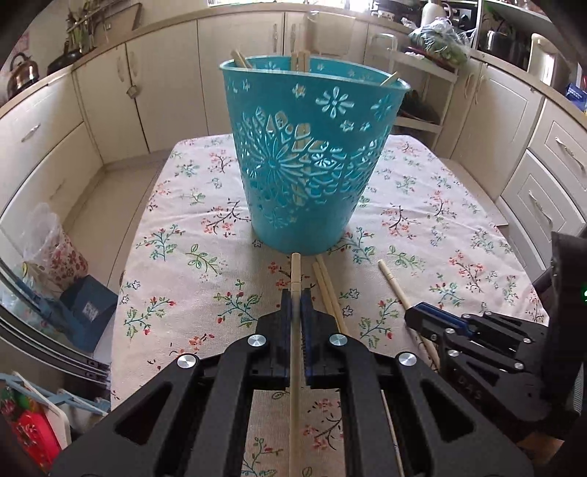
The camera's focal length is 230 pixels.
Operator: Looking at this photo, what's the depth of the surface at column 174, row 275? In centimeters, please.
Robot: 19.0 cm.
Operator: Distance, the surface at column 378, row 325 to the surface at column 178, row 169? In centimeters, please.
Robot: 32.2 cm.
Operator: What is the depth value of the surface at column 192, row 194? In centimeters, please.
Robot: 26.3 cm.
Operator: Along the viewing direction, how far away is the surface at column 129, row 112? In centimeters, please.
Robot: 80.1 cm.
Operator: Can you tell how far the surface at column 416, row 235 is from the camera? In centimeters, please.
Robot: 24.0 cm.
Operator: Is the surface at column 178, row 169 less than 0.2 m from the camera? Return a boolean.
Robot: False
